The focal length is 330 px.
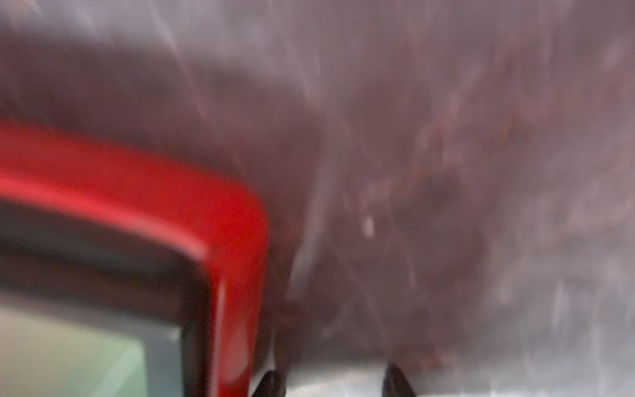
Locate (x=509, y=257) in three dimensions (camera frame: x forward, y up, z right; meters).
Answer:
(0.076, -0.013, 0.045)

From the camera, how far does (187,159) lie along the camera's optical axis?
0.258ft

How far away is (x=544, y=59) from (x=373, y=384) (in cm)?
8.7

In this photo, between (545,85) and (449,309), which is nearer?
(545,85)

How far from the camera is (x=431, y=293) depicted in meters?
0.082

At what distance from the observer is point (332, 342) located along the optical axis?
0.303ft

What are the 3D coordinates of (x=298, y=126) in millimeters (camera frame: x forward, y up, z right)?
(72, 14, -4)

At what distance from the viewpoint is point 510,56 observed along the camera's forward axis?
6.1 cm

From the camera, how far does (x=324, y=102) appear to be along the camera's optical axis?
0.228 ft

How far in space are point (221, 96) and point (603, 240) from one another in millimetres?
89

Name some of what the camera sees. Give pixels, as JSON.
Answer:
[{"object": "red multimeter", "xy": [65, 197]}]

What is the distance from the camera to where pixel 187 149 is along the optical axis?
7.8 centimetres

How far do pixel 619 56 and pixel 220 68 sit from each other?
76 millimetres

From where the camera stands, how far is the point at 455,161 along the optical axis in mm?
70

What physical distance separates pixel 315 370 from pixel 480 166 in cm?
7.0

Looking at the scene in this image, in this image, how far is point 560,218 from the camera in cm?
7.1
